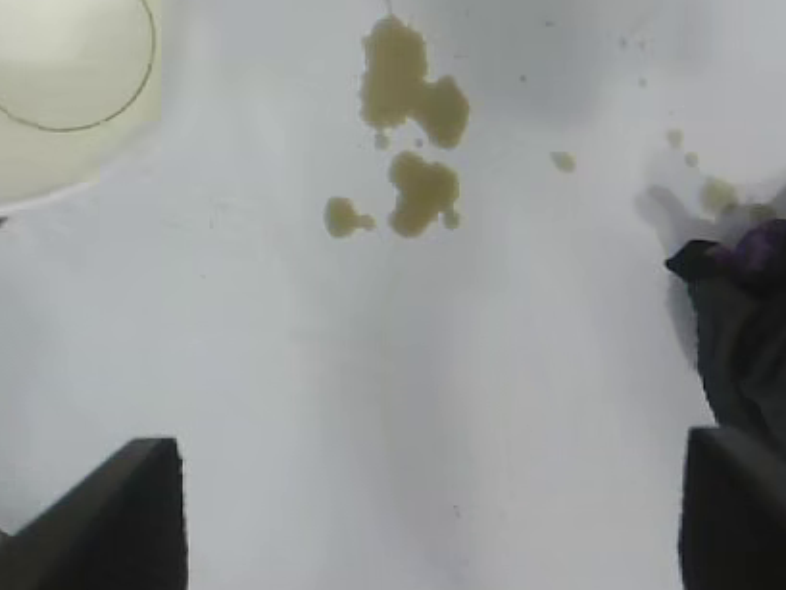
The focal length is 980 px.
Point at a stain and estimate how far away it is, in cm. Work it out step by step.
Position in the image: (427, 187)
Opposite edges: (424, 160), (424, 231)
Size in the image = 231 − 160 = 71 px
Actual size ≈ 2.6 cm
Distance from the camera = focal length × actual size ÷ size in the image = 980 × 2.6 ÷ 71 = 35.9 cm
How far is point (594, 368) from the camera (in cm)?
34.0
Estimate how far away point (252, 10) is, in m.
0.375
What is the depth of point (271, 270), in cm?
39.2
